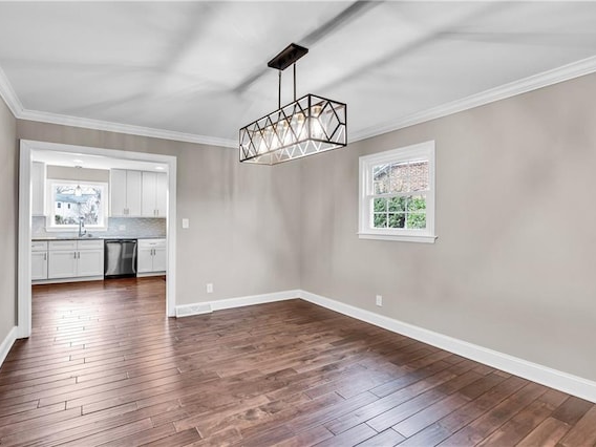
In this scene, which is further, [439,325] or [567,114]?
[439,325]

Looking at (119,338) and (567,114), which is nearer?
(567,114)

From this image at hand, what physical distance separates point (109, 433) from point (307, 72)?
9.29 feet

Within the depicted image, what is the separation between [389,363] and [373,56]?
257cm

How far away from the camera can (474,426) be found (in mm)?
2149

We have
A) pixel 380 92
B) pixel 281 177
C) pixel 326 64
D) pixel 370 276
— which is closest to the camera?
pixel 326 64

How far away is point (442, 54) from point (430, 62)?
0.13 m

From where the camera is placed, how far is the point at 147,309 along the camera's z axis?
191 inches

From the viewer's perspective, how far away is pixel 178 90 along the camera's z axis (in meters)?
3.00

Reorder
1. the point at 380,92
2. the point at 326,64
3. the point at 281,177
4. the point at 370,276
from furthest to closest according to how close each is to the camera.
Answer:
the point at 281,177, the point at 370,276, the point at 380,92, the point at 326,64

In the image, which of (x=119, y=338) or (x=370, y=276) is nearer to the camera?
(x=119, y=338)

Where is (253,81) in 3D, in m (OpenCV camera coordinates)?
(-0.38, -1.20, 2.81)

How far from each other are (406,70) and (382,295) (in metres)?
2.54

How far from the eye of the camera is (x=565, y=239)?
2629 millimetres

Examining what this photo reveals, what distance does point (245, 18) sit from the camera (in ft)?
6.34

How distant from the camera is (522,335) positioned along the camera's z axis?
286 cm

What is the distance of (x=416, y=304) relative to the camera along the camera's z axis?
12.2 ft

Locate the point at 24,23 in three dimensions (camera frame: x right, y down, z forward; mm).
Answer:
(-1639, -1198, 1976)

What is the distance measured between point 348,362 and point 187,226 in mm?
2760

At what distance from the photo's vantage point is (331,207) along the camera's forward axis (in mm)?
4917

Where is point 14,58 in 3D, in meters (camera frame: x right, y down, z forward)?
(-2.06, -1.20, 2.39)

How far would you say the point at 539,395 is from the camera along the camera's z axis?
2549 millimetres

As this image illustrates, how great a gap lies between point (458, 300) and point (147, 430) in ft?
9.37
